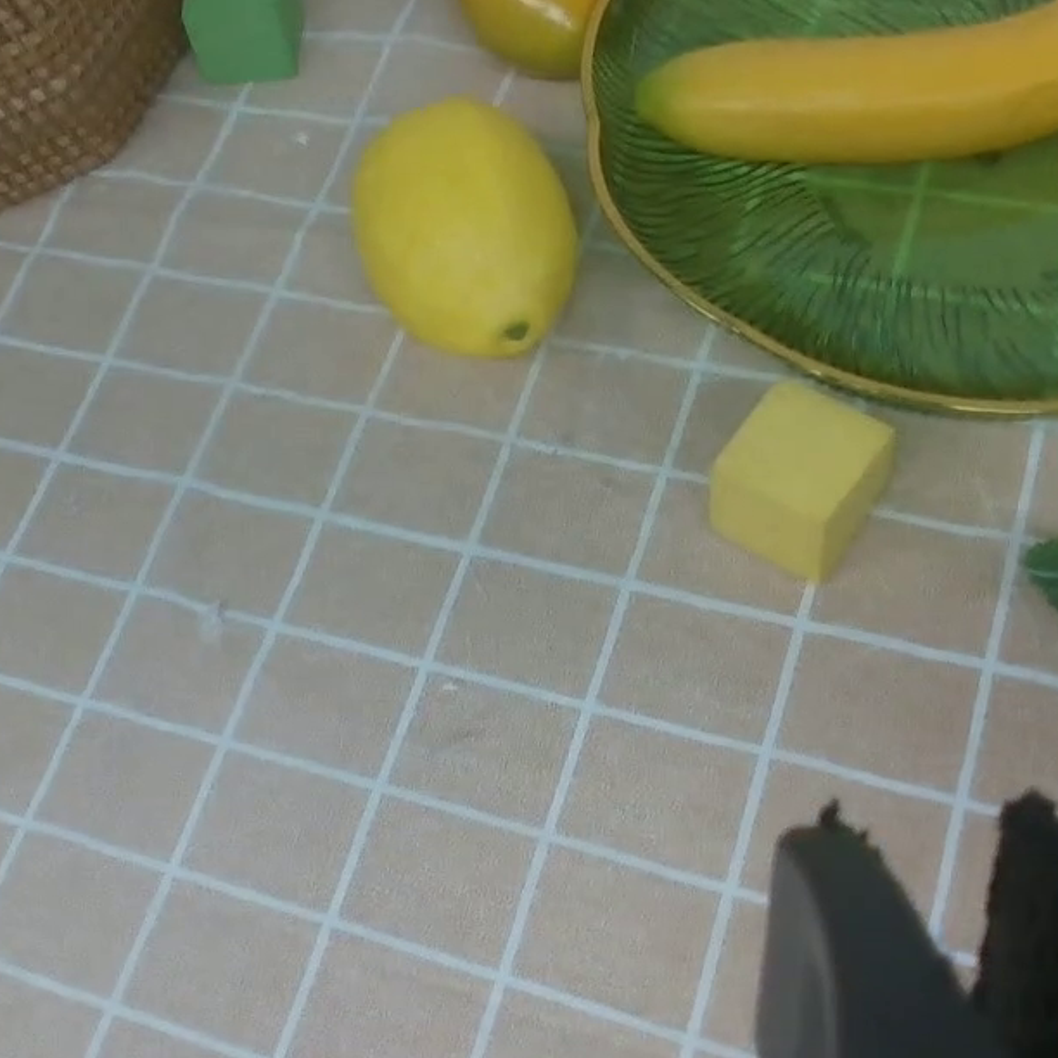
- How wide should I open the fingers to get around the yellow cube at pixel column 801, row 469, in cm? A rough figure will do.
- 4 cm, roughly.
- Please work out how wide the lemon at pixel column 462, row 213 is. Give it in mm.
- Maybe 64 mm.
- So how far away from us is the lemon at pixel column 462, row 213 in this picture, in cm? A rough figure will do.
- 46 cm, roughly.
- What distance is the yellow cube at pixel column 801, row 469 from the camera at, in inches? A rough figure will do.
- Maybe 16 in.
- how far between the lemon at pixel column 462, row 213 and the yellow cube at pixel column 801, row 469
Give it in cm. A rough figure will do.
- roughly 12 cm
